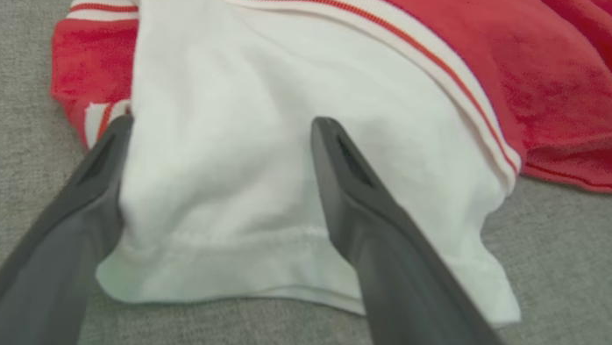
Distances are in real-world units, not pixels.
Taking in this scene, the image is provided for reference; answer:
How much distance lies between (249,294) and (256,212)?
25mm

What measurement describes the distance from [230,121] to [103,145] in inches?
1.17

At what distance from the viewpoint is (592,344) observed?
0.164 metres

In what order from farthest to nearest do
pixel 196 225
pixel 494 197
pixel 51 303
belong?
pixel 494 197
pixel 196 225
pixel 51 303

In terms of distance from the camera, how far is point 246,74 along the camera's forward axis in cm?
10.7

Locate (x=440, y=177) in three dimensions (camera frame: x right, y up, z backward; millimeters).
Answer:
(35, -1, -126)

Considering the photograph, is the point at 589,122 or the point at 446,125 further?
the point at 589,122

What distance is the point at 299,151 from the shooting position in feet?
0.365

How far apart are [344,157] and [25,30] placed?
0.394 ft

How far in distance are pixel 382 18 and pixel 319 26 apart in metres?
0.022

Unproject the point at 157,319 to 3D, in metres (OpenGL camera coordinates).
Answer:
(-0.037, -0.037, -0.108)

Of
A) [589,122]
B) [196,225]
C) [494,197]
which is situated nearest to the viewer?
[196,225]

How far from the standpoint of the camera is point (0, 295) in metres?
0.056

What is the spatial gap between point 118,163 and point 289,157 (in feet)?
0.143

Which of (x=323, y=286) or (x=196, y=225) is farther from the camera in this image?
(x=323, y=286)

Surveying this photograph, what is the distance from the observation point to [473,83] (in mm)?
147

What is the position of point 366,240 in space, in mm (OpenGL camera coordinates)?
(10, -12, -82)

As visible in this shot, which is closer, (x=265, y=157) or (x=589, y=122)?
(x=265, y=157)

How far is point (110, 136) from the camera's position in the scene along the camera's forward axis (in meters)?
0.088

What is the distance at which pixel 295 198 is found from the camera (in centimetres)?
11.3

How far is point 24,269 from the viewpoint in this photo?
0.060 m

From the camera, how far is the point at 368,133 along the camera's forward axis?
0.117 m

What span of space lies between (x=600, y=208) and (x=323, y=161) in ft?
0.502
